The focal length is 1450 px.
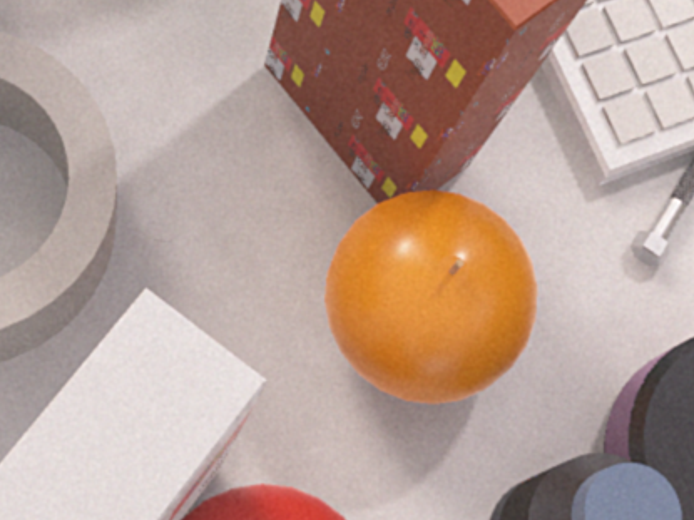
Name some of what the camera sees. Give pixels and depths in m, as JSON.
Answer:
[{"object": "bolt", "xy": [673, 211], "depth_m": 0.550}]

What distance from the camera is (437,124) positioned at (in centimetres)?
45.2

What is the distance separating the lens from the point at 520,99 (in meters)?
0.564

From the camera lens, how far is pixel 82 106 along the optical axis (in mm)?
485

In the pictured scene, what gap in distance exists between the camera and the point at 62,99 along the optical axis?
0.484m

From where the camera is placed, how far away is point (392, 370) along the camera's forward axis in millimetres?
477

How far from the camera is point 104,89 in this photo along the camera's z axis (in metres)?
0.538

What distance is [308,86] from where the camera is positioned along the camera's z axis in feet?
1.721

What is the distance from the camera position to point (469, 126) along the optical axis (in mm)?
463
